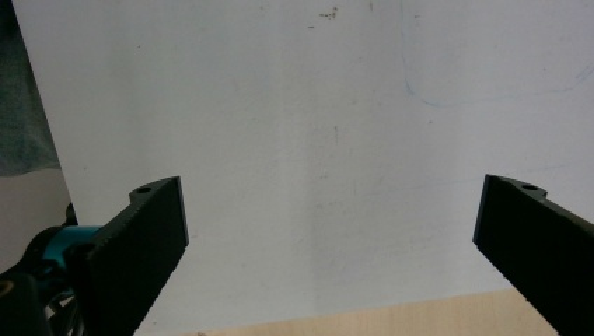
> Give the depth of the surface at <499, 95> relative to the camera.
It's about 11 inches away.
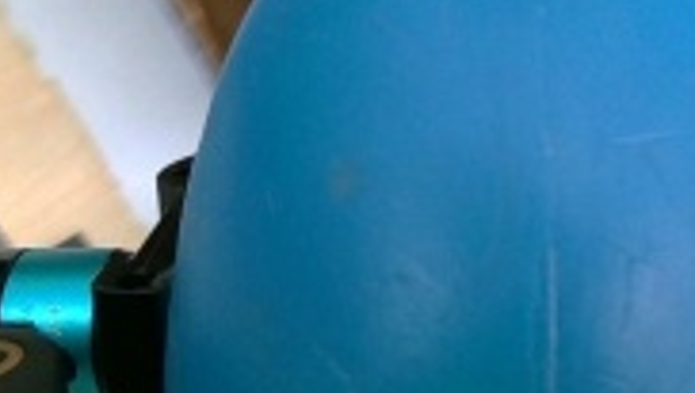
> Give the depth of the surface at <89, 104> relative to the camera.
It's about 17 inches away.
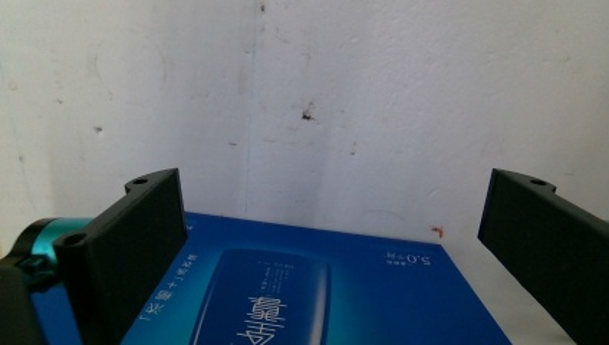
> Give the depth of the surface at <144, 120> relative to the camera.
It's about 9 inches away.
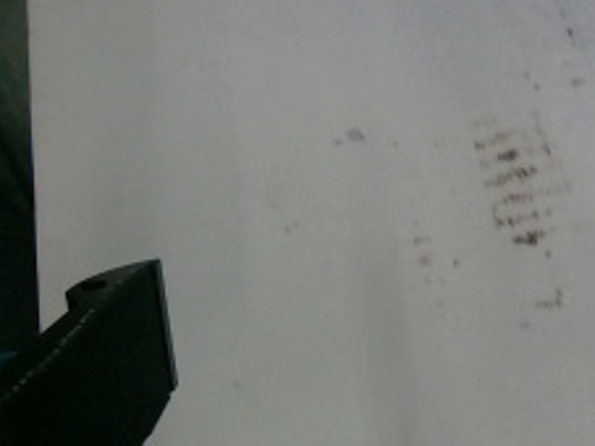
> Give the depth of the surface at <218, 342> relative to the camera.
It's about 11 inches away.
